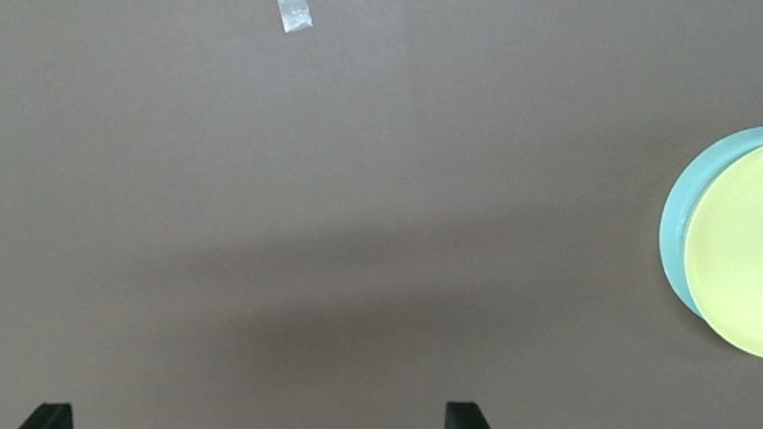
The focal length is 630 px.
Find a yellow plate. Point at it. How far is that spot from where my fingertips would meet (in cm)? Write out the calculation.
Where the fingertips would meet: at (259, 417), depth ≈ 16.4 cm
Yellow plate: at (750, 233), depth ≈ 51.1 cm
Ahead = object depth − fingertip depth = 51.1 − 16.4 = 34.7 cm
Right of the fingertips ≈ 38.1 cm
Down from the fingertips ≈ -1.8 cm
Total distance = √(ahead² + right² + down²) = √(34.7² + 38.1² + (-1.8)²) = 51.6 cm
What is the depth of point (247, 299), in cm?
56.9
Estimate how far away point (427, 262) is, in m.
0.554
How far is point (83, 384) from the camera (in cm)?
59.1
